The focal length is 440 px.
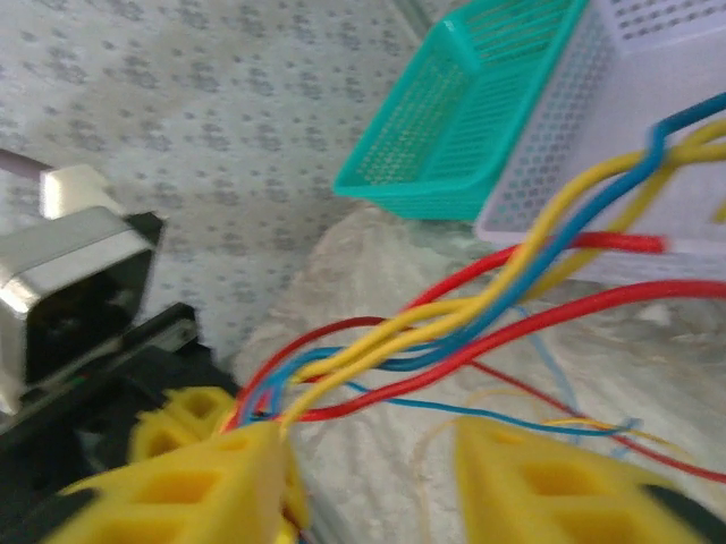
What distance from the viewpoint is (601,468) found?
6.9cm

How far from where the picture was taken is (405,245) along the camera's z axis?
594 millimetres

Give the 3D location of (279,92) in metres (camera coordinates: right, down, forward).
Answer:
(-0.139, -0.296, 0.725)

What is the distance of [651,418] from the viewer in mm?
302

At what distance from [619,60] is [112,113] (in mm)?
656

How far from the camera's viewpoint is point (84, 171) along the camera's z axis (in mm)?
151

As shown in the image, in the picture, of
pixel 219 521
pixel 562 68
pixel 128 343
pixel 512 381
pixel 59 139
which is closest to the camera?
pixel 219 521

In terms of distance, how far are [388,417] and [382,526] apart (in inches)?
3.92

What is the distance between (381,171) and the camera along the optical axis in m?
0.625

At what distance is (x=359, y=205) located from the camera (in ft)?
2.427

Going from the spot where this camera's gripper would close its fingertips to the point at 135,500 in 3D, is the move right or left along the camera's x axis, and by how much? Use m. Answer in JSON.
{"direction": "left", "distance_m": 0.035}

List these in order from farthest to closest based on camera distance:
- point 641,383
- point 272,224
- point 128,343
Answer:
point 272,224, point 641,383, point 128,343

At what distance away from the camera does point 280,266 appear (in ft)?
2.622

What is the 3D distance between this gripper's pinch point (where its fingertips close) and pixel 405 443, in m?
0.354

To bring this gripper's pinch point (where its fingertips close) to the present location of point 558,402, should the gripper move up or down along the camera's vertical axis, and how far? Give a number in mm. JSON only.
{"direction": "down", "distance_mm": 68}

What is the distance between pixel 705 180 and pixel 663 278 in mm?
113

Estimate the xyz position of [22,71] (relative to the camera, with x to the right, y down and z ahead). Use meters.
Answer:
(-0.431, -0.253, 0.552)

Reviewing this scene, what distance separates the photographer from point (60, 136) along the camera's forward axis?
58.7 centimetres

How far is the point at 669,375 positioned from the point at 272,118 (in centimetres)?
64.6

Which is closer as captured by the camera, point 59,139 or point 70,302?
point 70,302

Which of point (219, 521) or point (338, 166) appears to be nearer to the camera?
point (219, 521)

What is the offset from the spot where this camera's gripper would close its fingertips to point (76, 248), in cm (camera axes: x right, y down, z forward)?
(-8.2, -4.2, 2.9)

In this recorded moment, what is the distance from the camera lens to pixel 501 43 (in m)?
0.641

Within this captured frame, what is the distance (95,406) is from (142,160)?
580 millimetres

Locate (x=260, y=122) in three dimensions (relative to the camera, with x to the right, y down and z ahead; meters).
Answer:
(-0.170, -0.244, 0.720)

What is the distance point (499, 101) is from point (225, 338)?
0.585 meters
